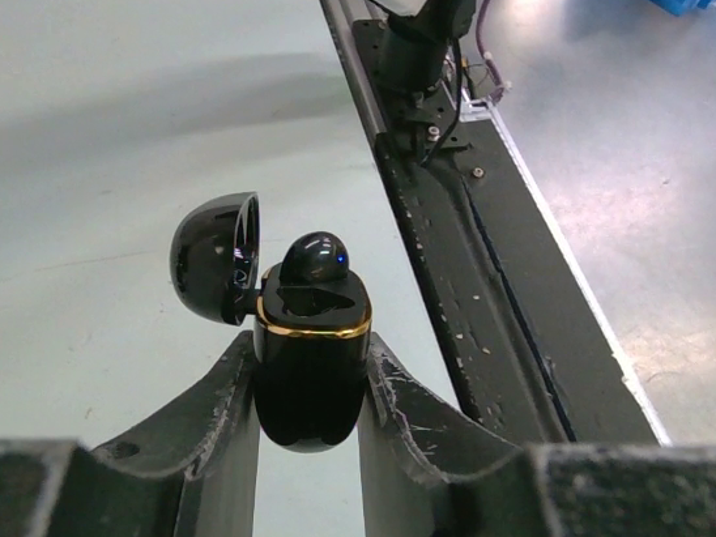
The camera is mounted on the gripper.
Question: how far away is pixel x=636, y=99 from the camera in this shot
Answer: about 0.61 metres

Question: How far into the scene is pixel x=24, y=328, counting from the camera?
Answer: about 0.37 metres

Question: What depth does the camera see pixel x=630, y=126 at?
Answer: about 0.59 metres

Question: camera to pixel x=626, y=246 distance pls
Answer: about 0.49 metres

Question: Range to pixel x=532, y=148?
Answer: about 0.54 metres

